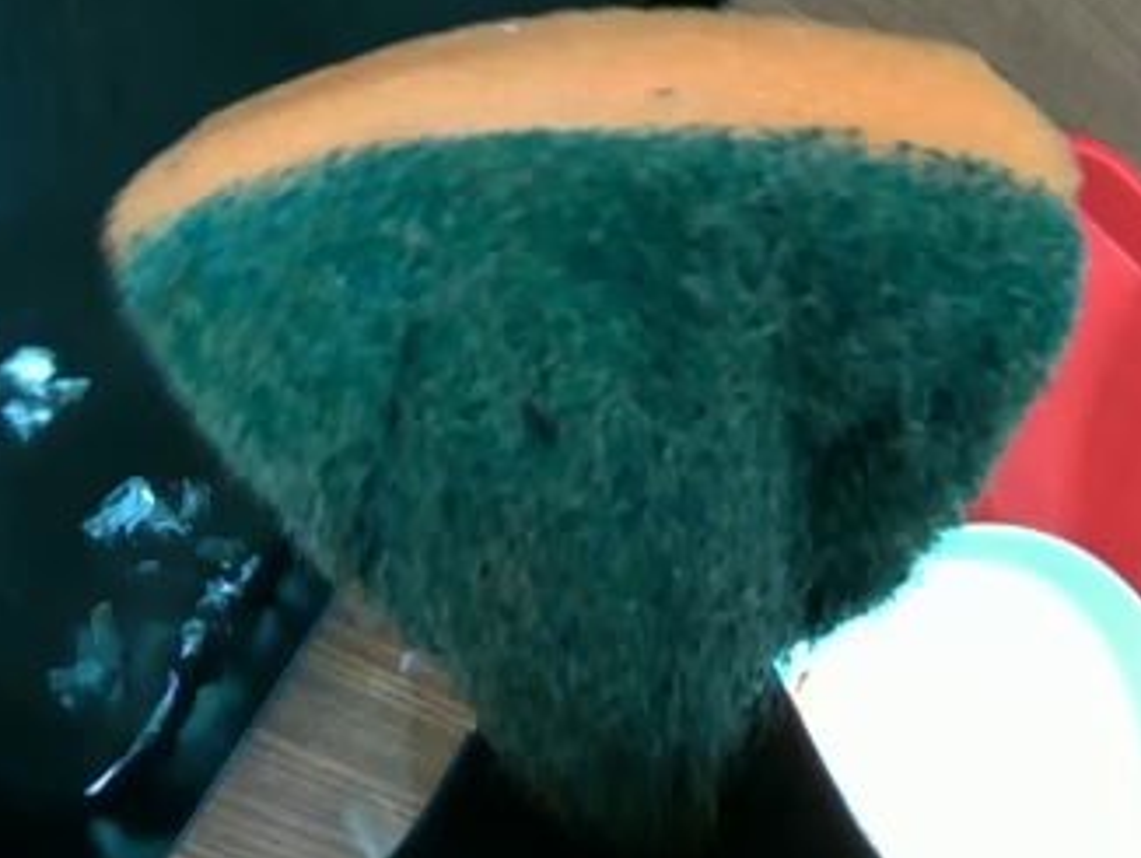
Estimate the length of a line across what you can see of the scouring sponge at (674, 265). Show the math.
True span ≈ 4.5 cm
Edges: (344, 576), (913, 42)
Span in pixels = √((913 - 344)² + (576 - 42)²) = 780 px
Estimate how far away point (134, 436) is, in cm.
23.9
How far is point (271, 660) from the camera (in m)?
0.233
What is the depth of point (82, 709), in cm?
23.0
